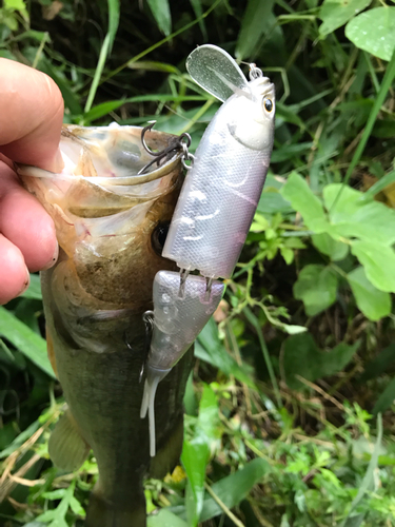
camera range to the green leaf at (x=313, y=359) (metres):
0.375
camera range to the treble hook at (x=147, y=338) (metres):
0.172
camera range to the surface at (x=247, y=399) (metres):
0.354
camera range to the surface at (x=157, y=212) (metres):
0.161
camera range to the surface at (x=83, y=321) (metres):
0.175
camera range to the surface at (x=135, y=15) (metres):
0.376
